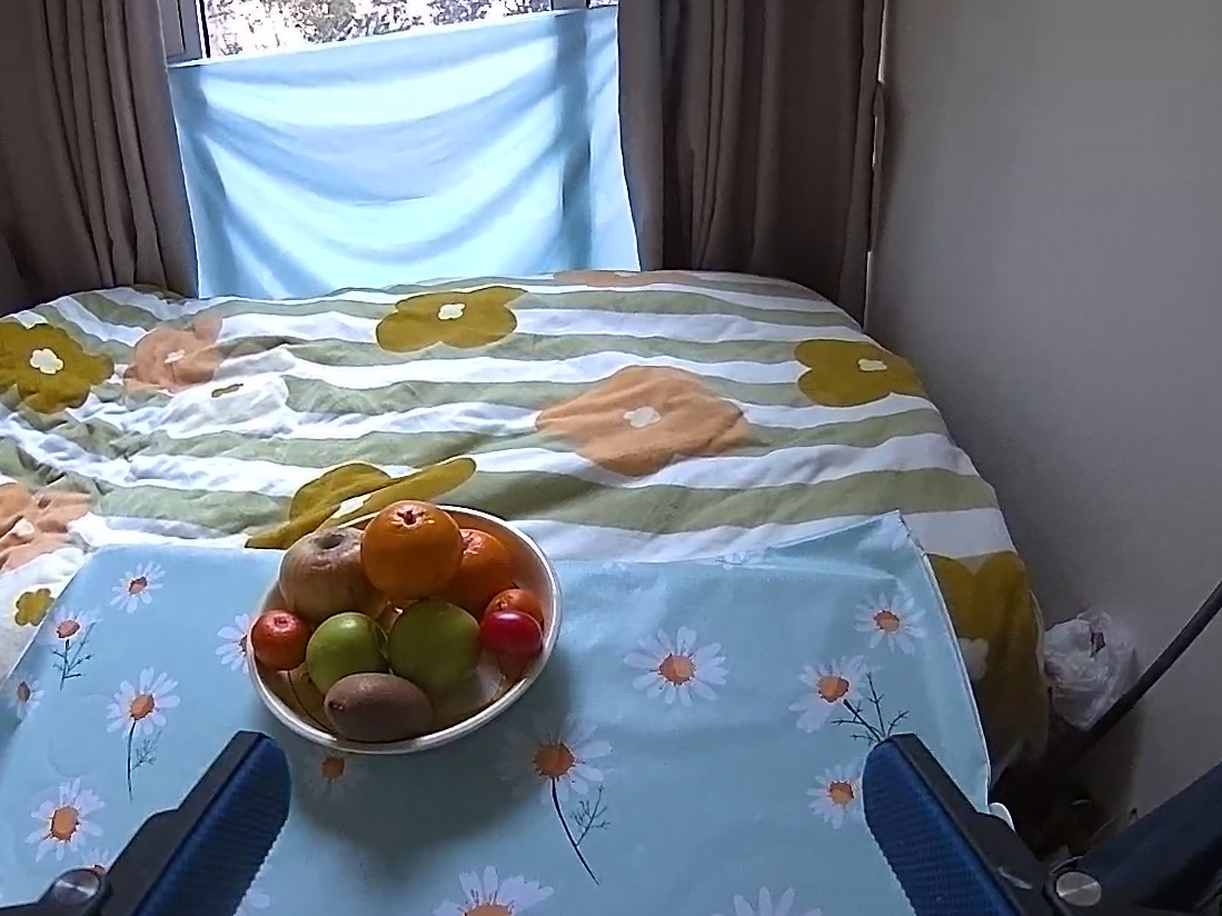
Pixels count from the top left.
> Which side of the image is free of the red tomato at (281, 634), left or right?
right
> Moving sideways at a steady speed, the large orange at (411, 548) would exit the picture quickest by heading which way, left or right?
left
